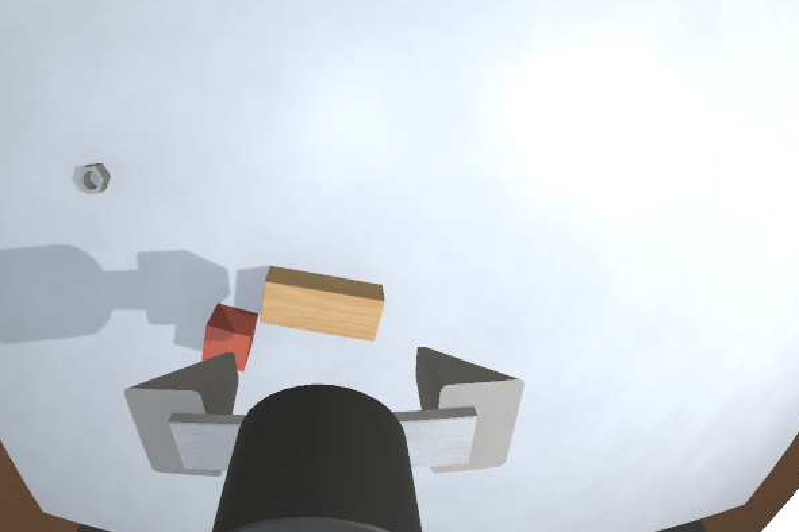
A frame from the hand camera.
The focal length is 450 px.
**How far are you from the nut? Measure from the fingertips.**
8.4in.

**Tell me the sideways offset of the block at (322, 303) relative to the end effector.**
0.2in to the left.

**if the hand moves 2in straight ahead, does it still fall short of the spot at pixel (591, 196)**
Yes.

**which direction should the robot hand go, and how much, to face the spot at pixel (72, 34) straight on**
6.7in to the left, then 6.8in up.

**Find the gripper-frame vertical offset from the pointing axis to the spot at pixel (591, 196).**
2.3in up.

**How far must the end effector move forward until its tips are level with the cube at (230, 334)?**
3.5in.

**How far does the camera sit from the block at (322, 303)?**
11.2in.

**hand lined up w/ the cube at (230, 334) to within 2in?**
No.

